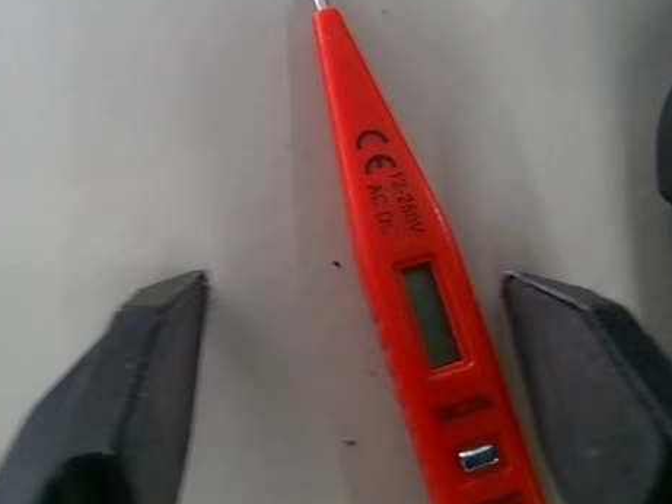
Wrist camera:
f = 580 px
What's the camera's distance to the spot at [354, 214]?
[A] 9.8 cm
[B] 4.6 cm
[A] 9.8 cm
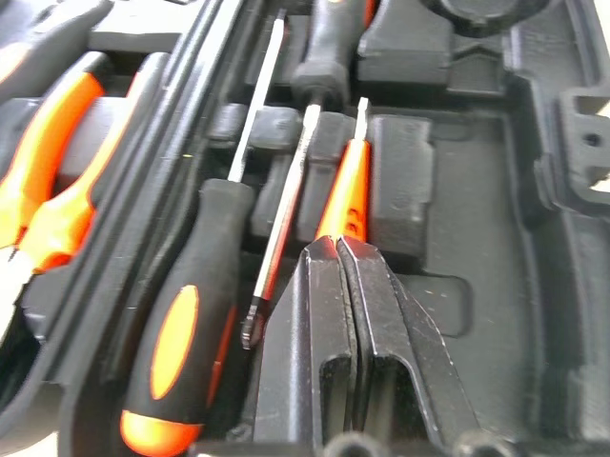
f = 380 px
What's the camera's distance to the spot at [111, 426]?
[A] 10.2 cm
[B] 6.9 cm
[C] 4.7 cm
[A] 10.2 cm
